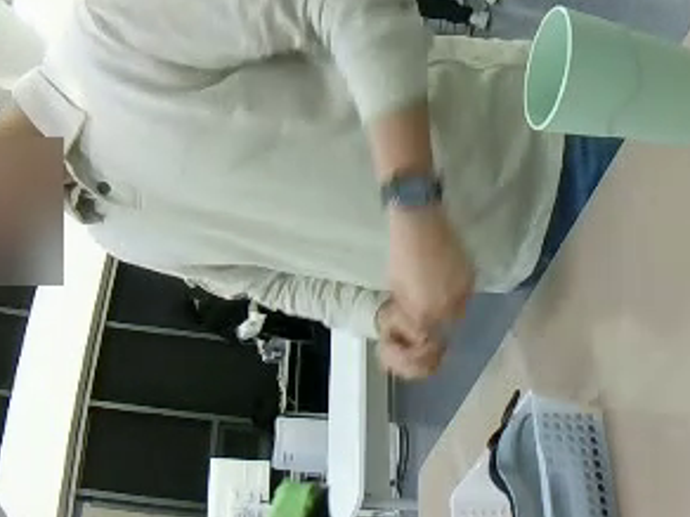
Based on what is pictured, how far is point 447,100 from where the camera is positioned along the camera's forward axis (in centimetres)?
97.3

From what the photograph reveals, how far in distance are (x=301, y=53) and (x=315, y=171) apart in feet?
0.443

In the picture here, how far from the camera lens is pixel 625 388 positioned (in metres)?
0.725

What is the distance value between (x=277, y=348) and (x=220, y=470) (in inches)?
58.69

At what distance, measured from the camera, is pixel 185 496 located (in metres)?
6.579

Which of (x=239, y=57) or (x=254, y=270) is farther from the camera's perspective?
(x=254, y=270)

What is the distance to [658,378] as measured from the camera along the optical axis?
2.174 feet

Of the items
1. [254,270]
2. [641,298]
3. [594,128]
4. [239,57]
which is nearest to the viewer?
[594,128]

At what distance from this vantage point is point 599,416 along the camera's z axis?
76.1 centimetres

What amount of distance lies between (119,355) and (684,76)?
643.2 cm

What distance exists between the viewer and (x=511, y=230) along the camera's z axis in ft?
3.342

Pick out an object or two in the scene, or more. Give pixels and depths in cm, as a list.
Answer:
- pale green cup (646,83): 53.1 cm

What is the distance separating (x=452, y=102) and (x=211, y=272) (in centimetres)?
38.5

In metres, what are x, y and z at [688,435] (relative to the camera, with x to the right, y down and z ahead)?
(0.259, 0.138, 0.605)

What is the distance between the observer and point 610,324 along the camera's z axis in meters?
0.770

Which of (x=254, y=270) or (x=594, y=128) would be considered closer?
(x=594, y=128)

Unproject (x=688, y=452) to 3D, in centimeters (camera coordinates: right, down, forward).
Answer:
(25.8, 15.1, 60.2)

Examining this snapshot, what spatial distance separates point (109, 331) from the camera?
658.2 centimetres
